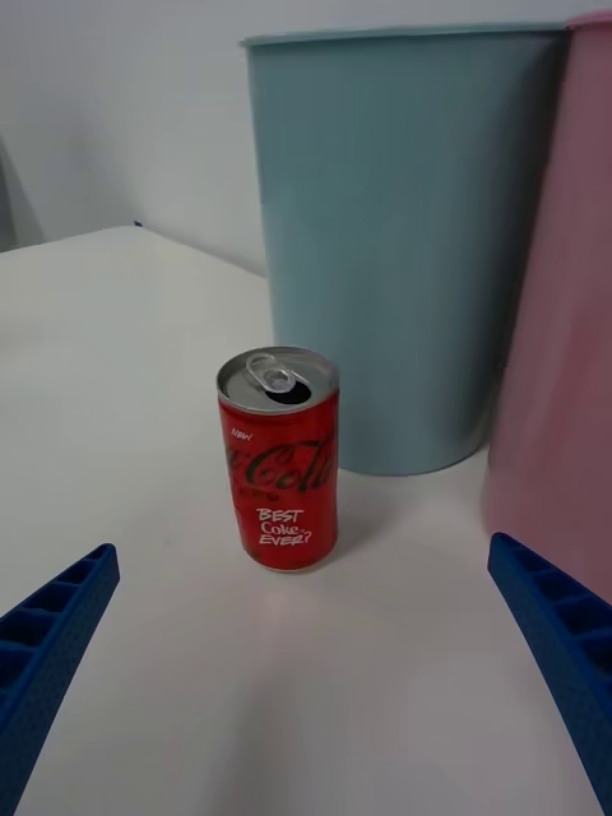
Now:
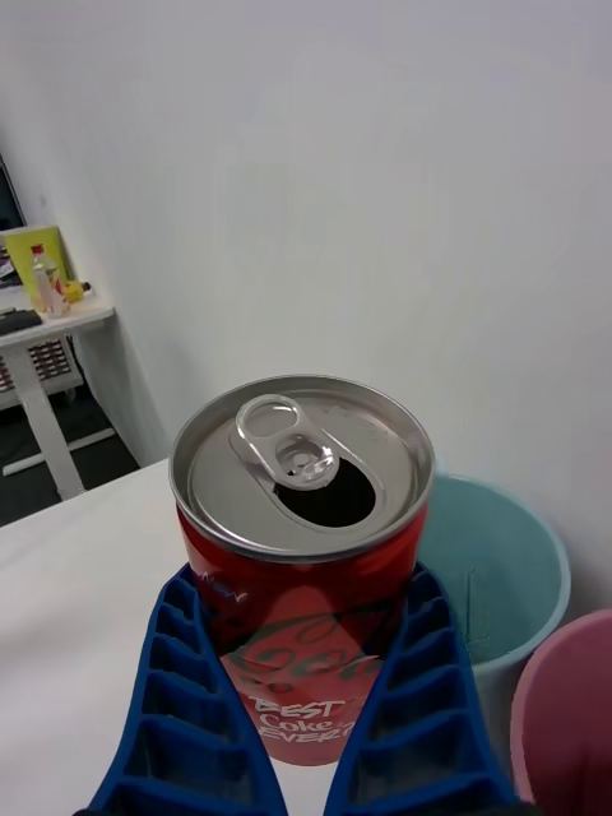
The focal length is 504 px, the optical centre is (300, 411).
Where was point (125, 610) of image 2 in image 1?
[20, 337]
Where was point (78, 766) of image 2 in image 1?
out of view
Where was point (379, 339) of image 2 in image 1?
out of view
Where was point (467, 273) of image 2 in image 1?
out of view
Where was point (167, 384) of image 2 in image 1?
[62, 195]
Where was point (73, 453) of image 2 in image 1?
out of view
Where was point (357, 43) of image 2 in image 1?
out of view
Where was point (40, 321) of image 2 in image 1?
out of view
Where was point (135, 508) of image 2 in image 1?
[28, 271]
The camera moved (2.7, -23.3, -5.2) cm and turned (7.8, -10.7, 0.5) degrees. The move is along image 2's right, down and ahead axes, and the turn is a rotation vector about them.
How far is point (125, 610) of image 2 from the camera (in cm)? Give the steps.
Match in image 1: (20, 337)
Lens distortion: small
Corrected for the turn = (20, 337) rotated by (-7.8, 10.7, -0.5) degrees = (135, 411)
Disparity in y = 411 - 610 = -199 px
Pixels from centre = 411 - 411 = 0 px
Depth = (focal length * move down - pixels from centre * move ahead) / disparity = (504 * (-23.3) - 0 * (-5.2)) / (-199) = (-11743.2 - 0) / (-199) = -11743.2 / (-199) = 59.0 cm
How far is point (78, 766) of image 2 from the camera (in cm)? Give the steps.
Match in image 1: out of view, so can't triangulate
Estimated depth ~ 43.0 cm
